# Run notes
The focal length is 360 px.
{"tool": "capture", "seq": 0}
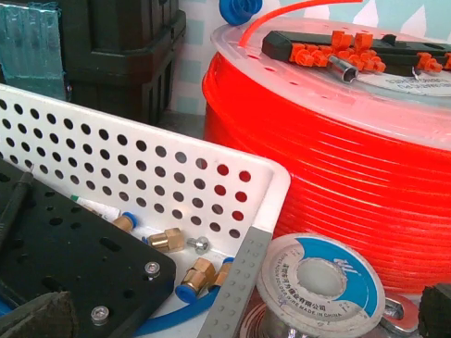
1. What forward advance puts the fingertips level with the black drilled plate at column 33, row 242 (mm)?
102 millimetres.
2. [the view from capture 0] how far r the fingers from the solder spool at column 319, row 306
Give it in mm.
81 millimetres.
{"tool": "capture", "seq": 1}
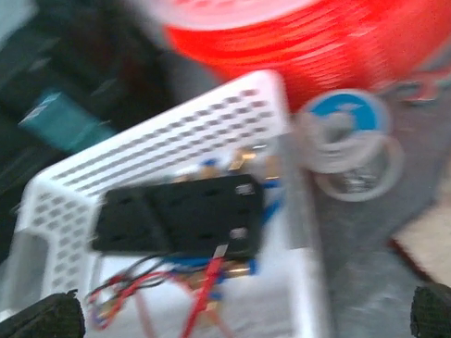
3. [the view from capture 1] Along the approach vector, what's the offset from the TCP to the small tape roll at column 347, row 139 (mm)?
159 millimetres.
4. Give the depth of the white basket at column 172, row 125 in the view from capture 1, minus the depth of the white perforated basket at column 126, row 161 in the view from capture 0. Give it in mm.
66 millimetres.
